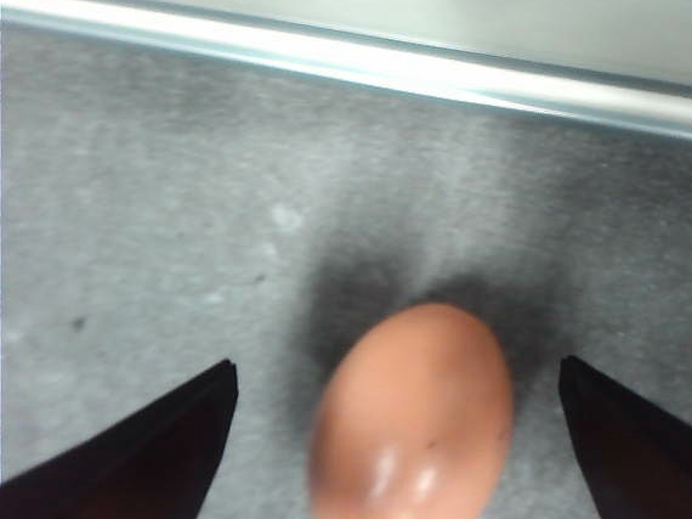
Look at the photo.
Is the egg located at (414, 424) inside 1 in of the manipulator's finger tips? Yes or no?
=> yes
